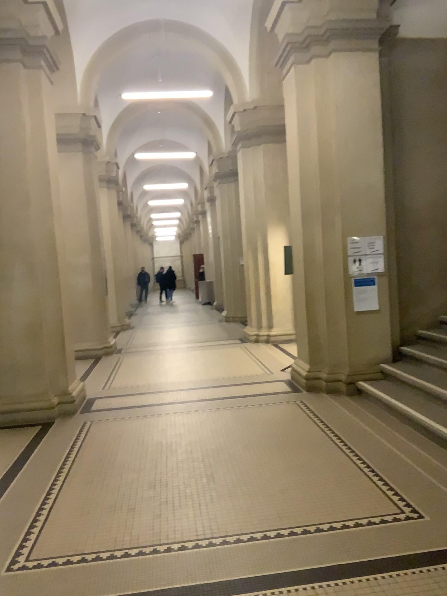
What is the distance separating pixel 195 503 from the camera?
3.32 m

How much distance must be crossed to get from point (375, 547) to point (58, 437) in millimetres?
3183

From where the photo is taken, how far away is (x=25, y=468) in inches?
160

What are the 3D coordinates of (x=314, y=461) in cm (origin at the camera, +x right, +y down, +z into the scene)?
(72, 133, 390)

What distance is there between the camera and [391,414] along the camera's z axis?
480cm

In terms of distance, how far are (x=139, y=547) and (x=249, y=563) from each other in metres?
0.65

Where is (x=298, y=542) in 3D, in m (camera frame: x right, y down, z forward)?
(0.42, 1.40, 2.78)

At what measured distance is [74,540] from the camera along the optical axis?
2.95 m

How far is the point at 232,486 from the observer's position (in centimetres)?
354

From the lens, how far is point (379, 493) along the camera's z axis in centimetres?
330

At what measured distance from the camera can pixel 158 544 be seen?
9.34 feet

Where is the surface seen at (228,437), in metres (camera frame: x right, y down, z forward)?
(0.05, 1.34, 4.55)

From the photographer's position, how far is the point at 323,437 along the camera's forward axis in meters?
4.40

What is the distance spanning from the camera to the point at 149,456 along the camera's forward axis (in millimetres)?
4207
